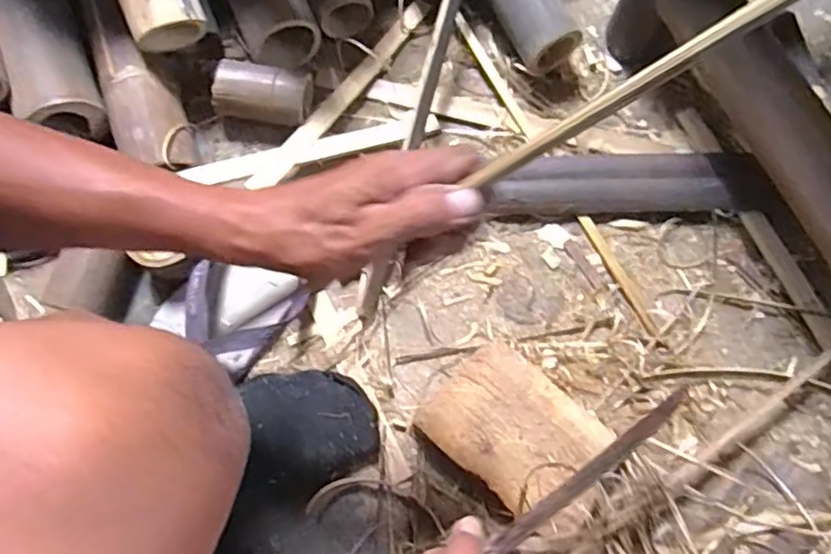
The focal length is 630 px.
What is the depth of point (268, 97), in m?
0.64
